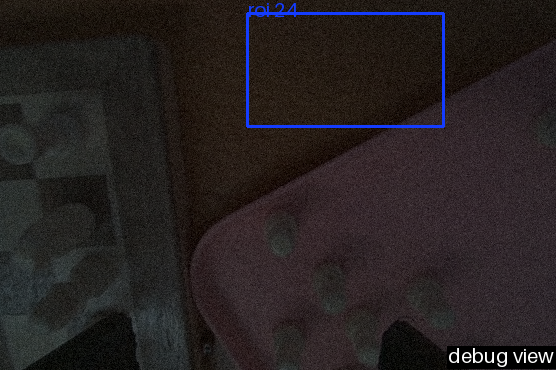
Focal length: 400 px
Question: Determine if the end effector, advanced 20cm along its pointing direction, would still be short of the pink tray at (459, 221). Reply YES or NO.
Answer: NO.

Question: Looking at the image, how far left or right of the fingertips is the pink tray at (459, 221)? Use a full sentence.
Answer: The left-right offset of the pink tray at (459, 221) with respect to the end effector is 8.9cm right.

